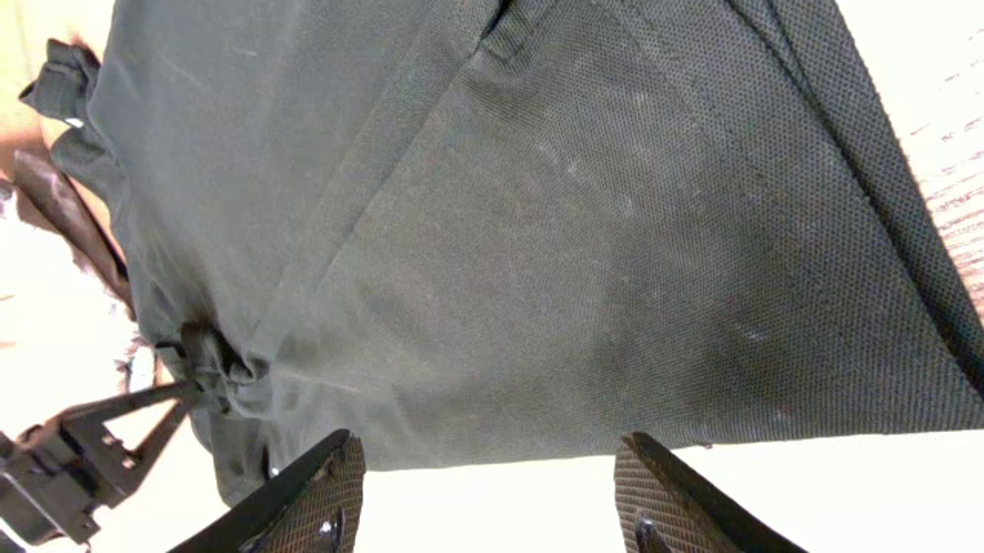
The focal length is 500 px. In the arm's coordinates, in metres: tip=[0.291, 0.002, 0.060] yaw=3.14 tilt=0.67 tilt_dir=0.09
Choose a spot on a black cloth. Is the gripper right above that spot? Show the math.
Black cloth: pixel (520, 228)
Spot straight below the gripper: (639, 306)
Error right in the picture ≈ -0.042 m
Error up in the picture ≈ 0.013 m
Picture right, in the arm's axes = (cos(yaw), sin(yaw)) = (cos(3.14), sin(3.14)) = (-1.000, 0.002)
Picture up, in the arm's axes = (-sin(yaw), cos(yaw)) = (-0.002, -1.000)
Move = error right × picture right + error up × picture up = -0.042 × (-1.000, 0.002) + 0.013 × (-0.002, -1.000) = (0.042, -0.013) m
Goal = tip + move = (0.291, 0.002) + (0.042, -0.013) = (0.333, -0.011) m
Length of the move = √(0.042² + (-0.013)²) = 0.044 m
Lined up (within 0.02 m)? 0.044 ≥ 0.02, so no
